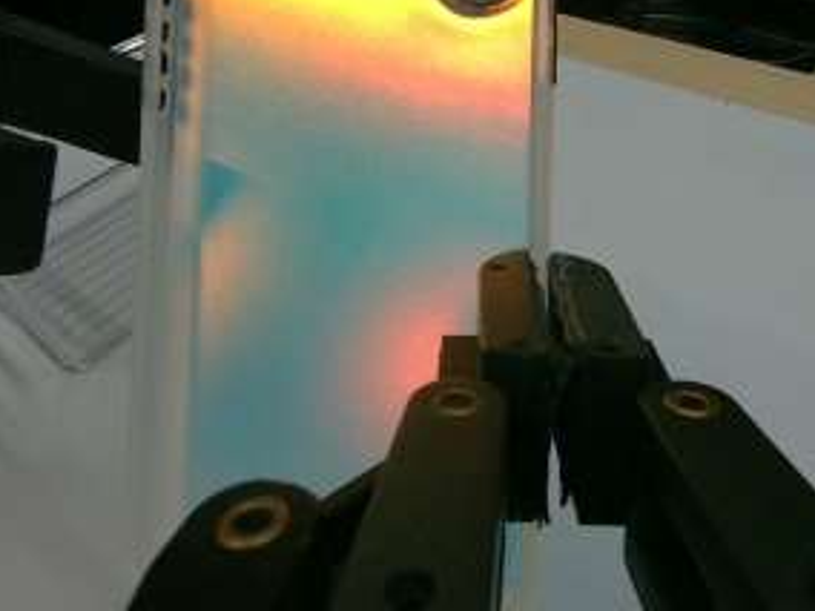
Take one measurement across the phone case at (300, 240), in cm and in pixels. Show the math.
Actual size ≈ 6.0 cm
Edges: (142, 235), (547, 249)
Size in the image = √((547 − 142)² + (249 − 235)²) = 405 px
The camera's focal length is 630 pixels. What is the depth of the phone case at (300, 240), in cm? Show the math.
Distance from the camera = focal length × actual size / size in the image = 630 × 6.0 / 405 = 9.3 cm
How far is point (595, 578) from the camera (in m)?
0.20
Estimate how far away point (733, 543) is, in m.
0.05
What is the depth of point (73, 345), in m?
0.27
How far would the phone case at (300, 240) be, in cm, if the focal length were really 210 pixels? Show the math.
Distance from the camera = focal length × actual size / size in the image = 210 × 6.0 / 405 = 3.1 cm
